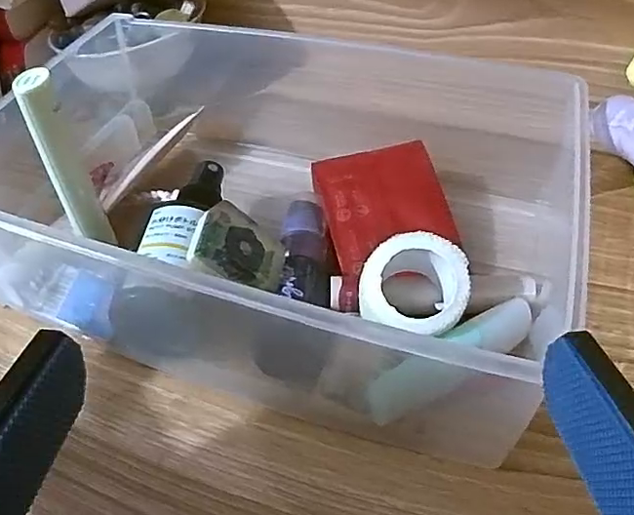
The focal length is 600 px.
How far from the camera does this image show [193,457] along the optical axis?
0.214m

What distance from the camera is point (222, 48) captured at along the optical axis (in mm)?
296

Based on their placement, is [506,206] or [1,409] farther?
[506,206]

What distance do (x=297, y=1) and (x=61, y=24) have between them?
0.164 metres

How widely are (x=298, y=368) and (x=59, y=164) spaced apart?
12.1cm

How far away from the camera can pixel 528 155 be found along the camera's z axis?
281 mm

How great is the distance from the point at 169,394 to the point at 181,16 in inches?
9.35

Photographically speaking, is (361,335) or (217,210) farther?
(217,210)

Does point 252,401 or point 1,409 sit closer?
point 1,409

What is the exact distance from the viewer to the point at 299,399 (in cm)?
20.9

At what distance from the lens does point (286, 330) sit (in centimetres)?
17.3

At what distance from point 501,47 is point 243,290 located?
26.8 cm

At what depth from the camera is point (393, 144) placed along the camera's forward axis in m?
0.306

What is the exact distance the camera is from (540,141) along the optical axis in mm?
273

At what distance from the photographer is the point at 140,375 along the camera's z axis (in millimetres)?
241

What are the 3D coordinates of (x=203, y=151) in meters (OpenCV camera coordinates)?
(-0.066, -0.061, 0.341)

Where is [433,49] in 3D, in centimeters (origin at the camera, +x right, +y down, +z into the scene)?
(7.7, -13.4, 37.0)
